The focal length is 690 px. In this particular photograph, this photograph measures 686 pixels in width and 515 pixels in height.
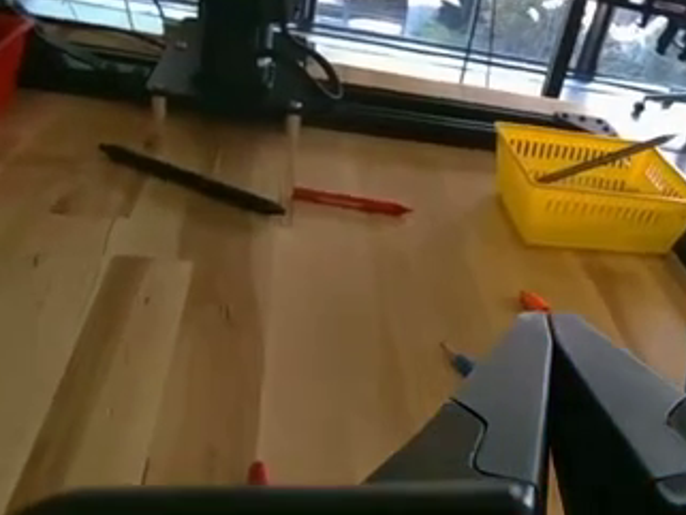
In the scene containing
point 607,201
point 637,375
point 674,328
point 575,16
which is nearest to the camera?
point 637,375

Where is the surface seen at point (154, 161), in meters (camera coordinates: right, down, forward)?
(-0.127, -0.068, 0.516)

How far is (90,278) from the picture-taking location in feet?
1.345

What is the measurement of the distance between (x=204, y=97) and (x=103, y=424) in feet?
1.102

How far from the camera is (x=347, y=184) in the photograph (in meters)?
0.542

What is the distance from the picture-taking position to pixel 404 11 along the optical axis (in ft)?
11.265

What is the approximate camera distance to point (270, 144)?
0.581m

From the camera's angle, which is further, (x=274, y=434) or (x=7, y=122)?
(x=7, y=122)

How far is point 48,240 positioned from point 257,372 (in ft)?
0.518

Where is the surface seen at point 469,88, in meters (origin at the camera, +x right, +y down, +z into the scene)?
(0.146, -0.195, 0.783)

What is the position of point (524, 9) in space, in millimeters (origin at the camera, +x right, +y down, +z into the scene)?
(903, -1244, 3318)

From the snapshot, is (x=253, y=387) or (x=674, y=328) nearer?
(x=253, y=387)

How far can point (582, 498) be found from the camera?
0.260 ft

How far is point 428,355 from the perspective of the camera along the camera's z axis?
1.273 feet

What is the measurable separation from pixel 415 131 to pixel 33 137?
29.8 cm

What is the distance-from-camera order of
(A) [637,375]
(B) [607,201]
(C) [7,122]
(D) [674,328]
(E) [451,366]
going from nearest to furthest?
(A) [637,375]
(E) [451,366]
(D) [674,328]
(B) [607,201]
(C) [7,122]

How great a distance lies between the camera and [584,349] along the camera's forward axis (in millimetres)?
86

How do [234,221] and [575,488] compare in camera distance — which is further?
[234,221]

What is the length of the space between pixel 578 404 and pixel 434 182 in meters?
0.497

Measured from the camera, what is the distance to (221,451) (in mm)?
320

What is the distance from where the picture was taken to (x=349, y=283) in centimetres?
43.6

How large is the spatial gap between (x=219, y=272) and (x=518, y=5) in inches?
129.46

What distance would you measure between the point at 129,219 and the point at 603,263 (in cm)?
32.6
